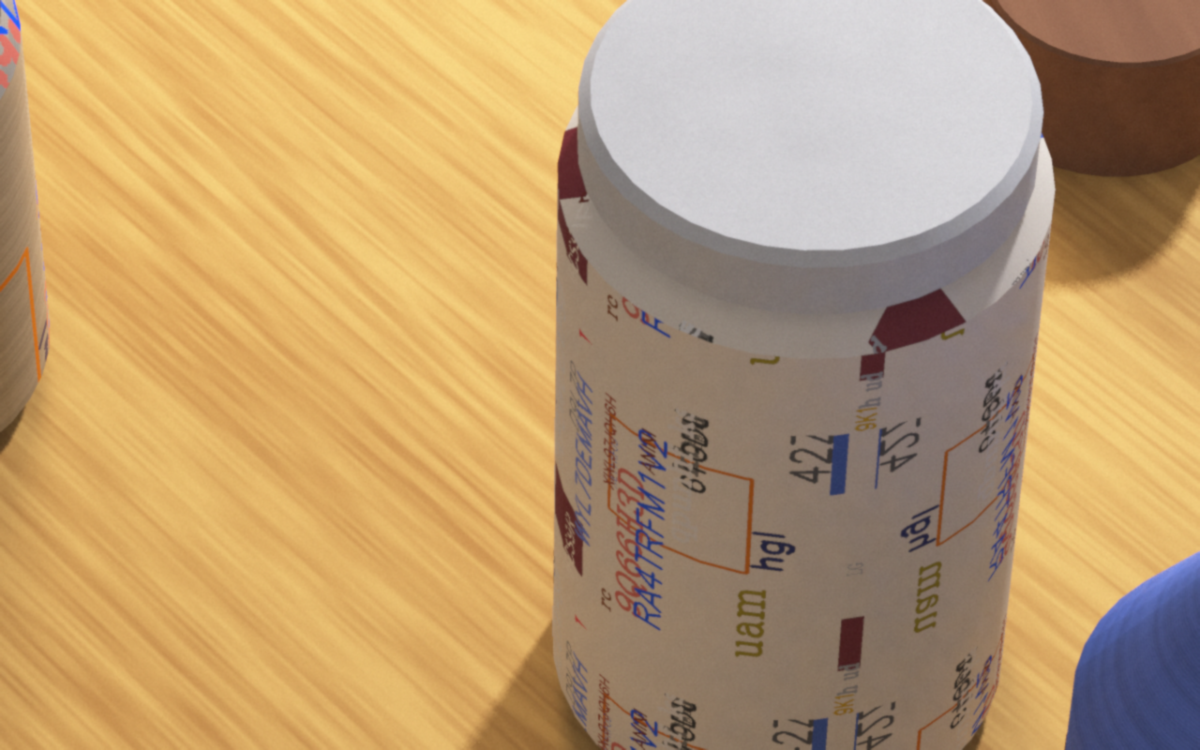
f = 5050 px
Estimate depth: pixel (553, 718). -> about 93.9 centimeters
In the actual world, pixel (992, 270) is how far from the jar at pixel (794, 371)? -> about 3.8 centimeters
What depth would a depth sensor at the camera report for the jar at pixel (794, 371)? -> about 82.8 centimeters
Pixel (930, 458) — depth? -> about 85.3 centimeters
Is pixel (992, 270) further back in the scene than pixel (452, 256)? Write 1 for yes and 0 for no. -> 0
What's the camera depth reading for pixel (1138, 607)? -> about 79.3 centimeters
What's the length of the vector from pixel (831, 748) to pixel (930, 458)? -> about 7.4 centimeters
